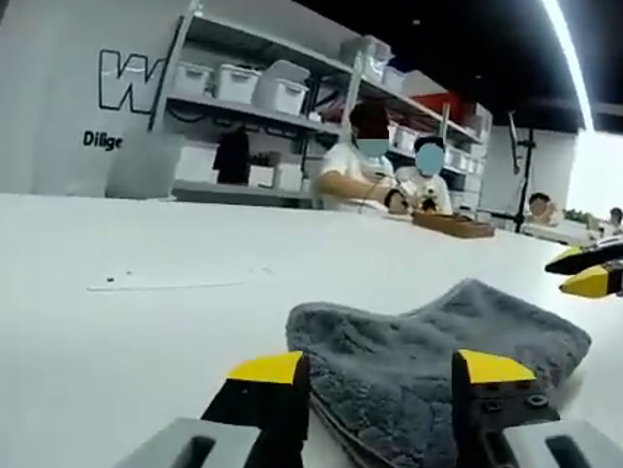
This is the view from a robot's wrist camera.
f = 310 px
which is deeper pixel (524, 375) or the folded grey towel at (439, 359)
the folded grey towel at (439, 359)
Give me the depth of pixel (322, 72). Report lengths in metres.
2.632 m
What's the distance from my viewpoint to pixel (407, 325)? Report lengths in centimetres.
23.0 cm
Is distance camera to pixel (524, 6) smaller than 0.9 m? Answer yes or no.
no
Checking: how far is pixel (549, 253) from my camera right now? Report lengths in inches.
38.7 in
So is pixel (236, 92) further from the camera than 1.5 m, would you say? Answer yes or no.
yes
